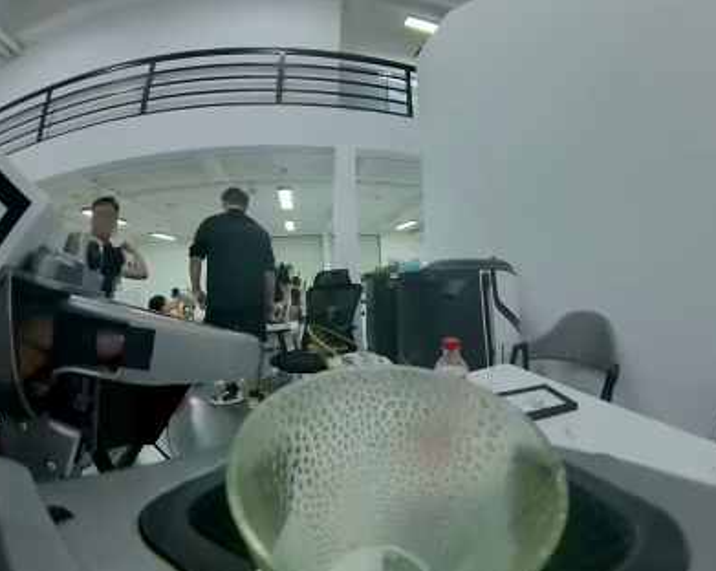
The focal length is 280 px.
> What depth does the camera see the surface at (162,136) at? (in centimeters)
It's roughly 239.0 cm from the lens.
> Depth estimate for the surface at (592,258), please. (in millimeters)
It's 1067 mm away.
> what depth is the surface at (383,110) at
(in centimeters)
It's 294.8 cm away.
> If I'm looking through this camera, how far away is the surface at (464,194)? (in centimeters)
Looks like 213.9 cm.
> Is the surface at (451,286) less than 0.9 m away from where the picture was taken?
No
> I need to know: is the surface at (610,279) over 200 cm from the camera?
No
